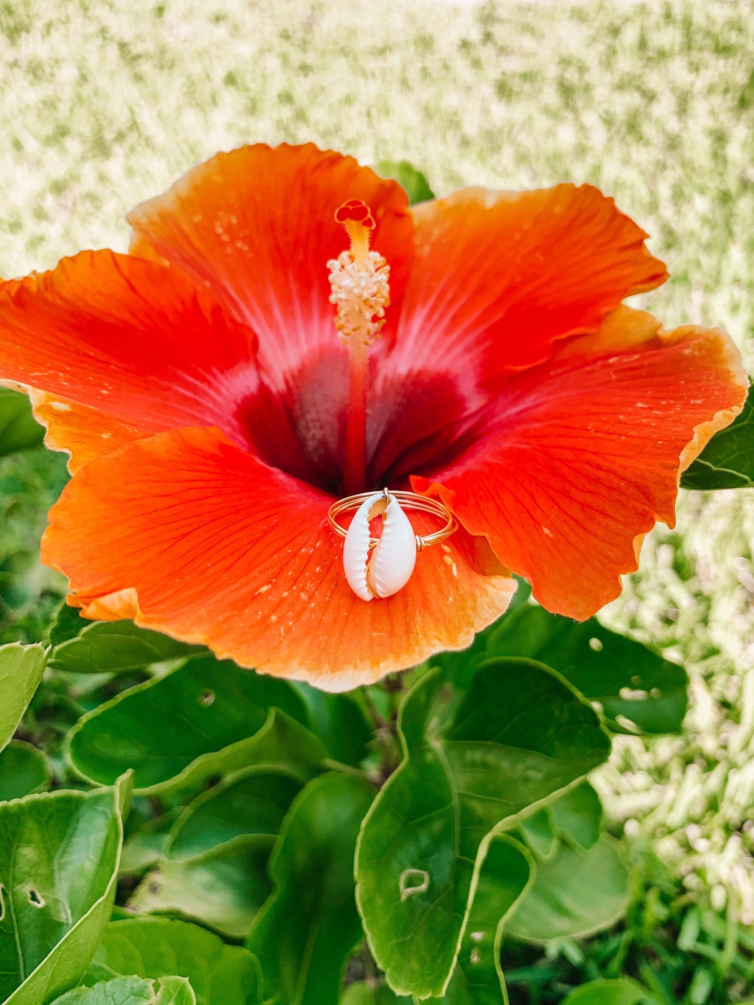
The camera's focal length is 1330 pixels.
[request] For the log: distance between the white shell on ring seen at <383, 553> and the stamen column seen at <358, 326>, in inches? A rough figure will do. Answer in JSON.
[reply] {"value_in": 2}
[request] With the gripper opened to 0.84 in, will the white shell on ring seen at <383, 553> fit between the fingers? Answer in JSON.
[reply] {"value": true}
